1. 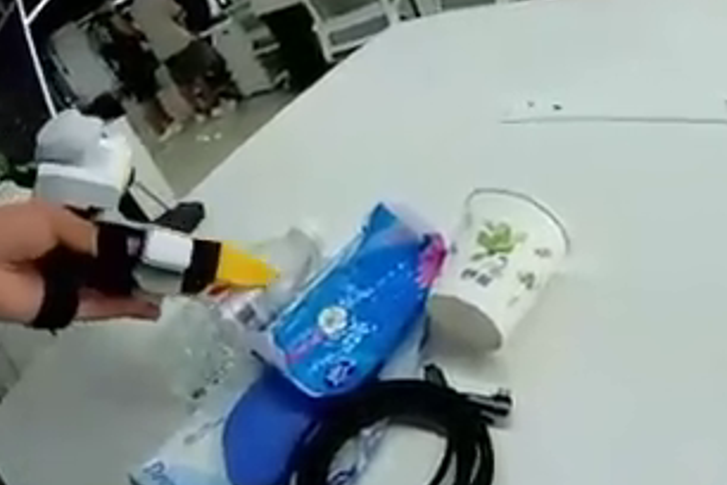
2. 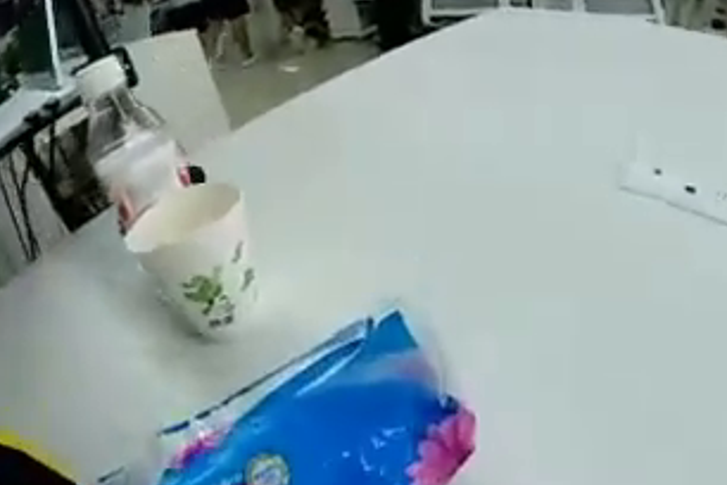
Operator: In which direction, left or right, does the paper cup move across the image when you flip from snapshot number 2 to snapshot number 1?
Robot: right
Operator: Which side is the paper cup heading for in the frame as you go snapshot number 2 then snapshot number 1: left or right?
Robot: right
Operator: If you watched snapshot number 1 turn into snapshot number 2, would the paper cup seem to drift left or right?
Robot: left
